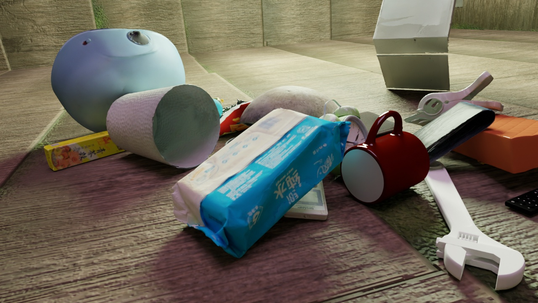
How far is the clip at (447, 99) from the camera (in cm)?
66.0
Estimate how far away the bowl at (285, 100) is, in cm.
63.6
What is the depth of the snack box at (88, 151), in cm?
69.0
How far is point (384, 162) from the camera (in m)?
0.44
